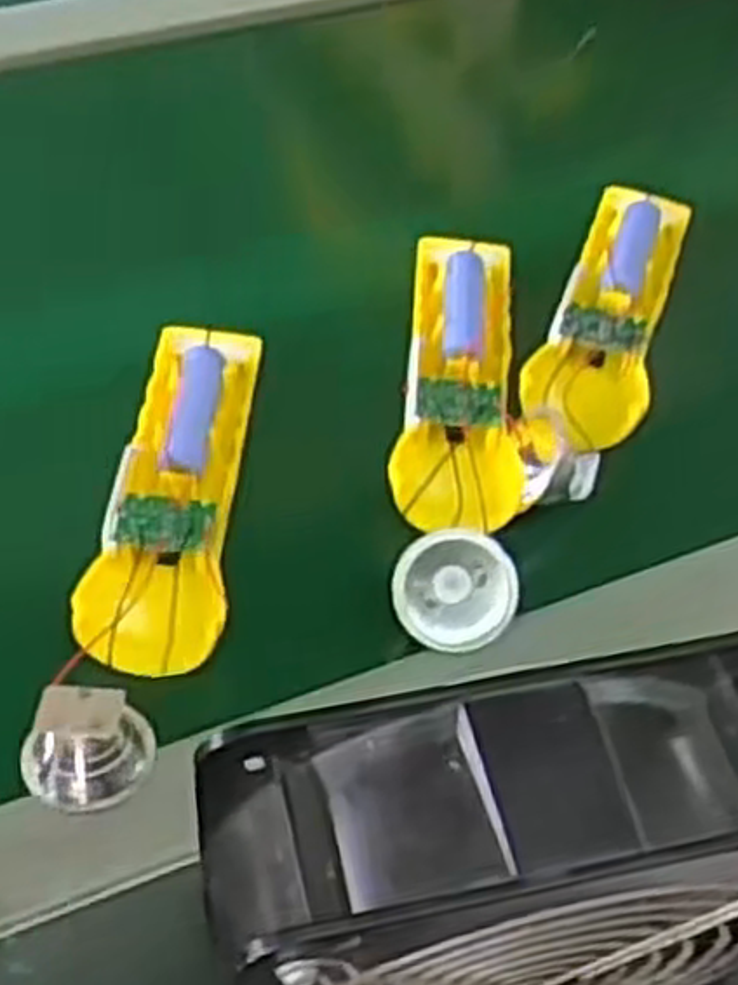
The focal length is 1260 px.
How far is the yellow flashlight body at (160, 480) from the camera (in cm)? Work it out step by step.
Opposite edges: (186, 326), (138, 678)
Actual size ≈ 13.5 cm
Size in the image = √((186 - 138)² + (678 - 326)²) = 355 px
Distance = focal length · actual size / size in the image = 1260 · 13.5 / 355 = 47.9 cm
